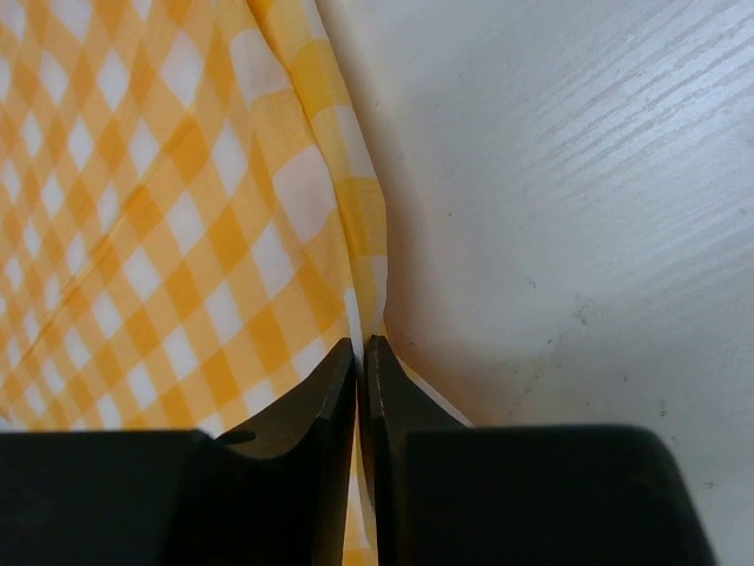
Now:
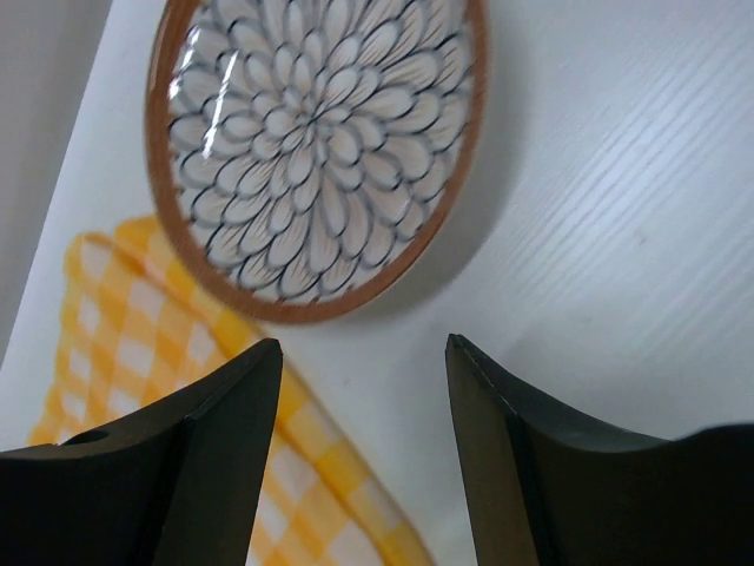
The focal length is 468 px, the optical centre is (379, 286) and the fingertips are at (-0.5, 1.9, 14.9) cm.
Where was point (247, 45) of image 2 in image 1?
out of view
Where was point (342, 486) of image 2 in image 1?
[312, 103]
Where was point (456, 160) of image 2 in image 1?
out of view
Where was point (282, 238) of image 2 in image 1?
out of view
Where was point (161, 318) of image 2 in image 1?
out of view
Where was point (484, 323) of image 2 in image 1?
out of view
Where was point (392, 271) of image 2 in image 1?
out of view
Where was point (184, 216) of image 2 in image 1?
out of view
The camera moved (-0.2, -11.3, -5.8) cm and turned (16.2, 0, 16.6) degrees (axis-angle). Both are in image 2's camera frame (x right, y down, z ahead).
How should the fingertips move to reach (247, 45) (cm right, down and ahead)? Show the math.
In image 1: out of view, so can't triangulate
Depth by eye ≈ 25.9 cm
Right of the camera ≈ -7.4 cm
Down from the camera ≈ -13.5 cm
Offset = (right, down, depth) − fingertips = (-7.4, -13.5, 25.9) − (-0.5, 1.9, 14.9) = (-6.9, -15.4, 11.0) cm
If I closed now, would that point be between the fingertips? no
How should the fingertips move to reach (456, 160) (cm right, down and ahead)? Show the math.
In image 1: out of view, so can't triangulate
Depth by eye ≈ 18.1 cm
Right of the camera = (x − centre x) × depth ÷ focal length = (456 − 379) × 18.1 ÷ 468 = 3.0 cm
Down from the camera = (y − centre y) × depth ÷ focal length = (160 − 286) × 18.1 ÷ 468 = -4.9 cm
Offset = (right, down, depth) − fingertips = (3.0, -4.9, 18.1) − (-0.5, 1.9, 14.9) = (3.5, -6.8, 3.2) cm
If I closed now, would that point be between the fingertips? no
